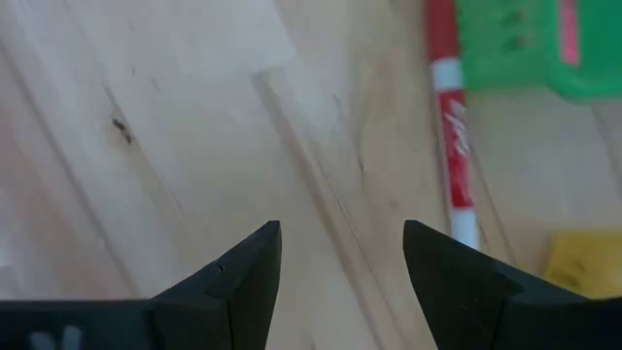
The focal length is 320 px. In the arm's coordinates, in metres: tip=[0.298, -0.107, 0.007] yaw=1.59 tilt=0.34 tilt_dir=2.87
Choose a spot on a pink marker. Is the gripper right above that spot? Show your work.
Pink marker: pixel (443, 49)
Where the gripper would land: (332, 220)
Error right in the image ≈ 0.042 m
Error up in the image ≈ 0.068 m
Image right, in the arm's axes = (cos(yaw), sin(yaw)) = (cos(1.59), sin(1.59)) = (-0.019, 1.000)
Image up, in the arm's axes = (-sin(yaw), cos(yaw)) = (-1.000, -0.019)
Move = error right × image right + error up × image up = 0.042 × (-0.019, 1.000) + 0.068 × (-1.000, -0.019) = (-0.069, 0.041) m
New position = tip + move = (0.298, -0.107) + (-0.069, 0.041) = (0.229, -0.066) m
Distance to move = √((-0.069)² + 0.041²) = 0.080 m
Lined up (within 0.02 m)? 0.080 ≥ 0.02, so no
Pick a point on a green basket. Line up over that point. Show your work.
Green basket: pixel (512, 32)
Where the gripper would land: (332, 220)
Error right in the image ≈ 0.050 m
Error up in the image ≈ 0.064 m
Image right, in the arm's axes = (cos(yaw), sin(yaw)) = (cos(1.59), sin(1.59)) = (-0.019, 1.000)
Image up, in the arm's axes = (-sin(yaw), cos(yaw)) = (-1.000, -0.019)
Move = error right × image right + error up × image up = 0.050 × (-0.019, 1.000) + 0.064 × (-1.000, -0.019) = (-0.065, 0.049) m
New position = tip + move = (0.298, -0.107) + (-0.065, 0.049) = (0.233, -0.058) m
Distance to move = √((-0.065)² + 0.049²) = 0.081 m
Lined up before the move (within 0.02 m)? 0.081 ≥ 0.02, so no
